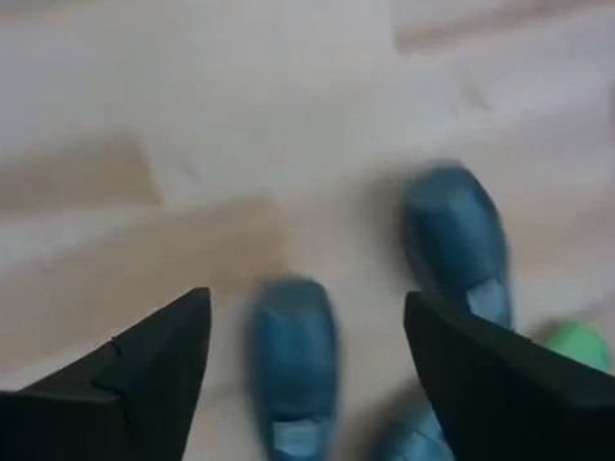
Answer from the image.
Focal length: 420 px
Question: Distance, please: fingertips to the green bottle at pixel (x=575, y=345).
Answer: ~0.232 m

